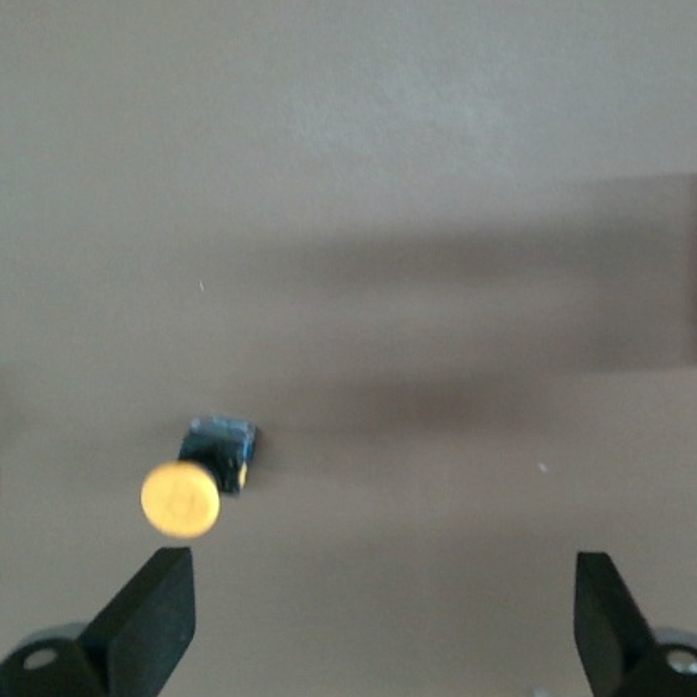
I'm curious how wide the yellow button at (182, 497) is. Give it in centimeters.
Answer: 3.8 cm
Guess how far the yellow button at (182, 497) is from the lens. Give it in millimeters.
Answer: 321 mm
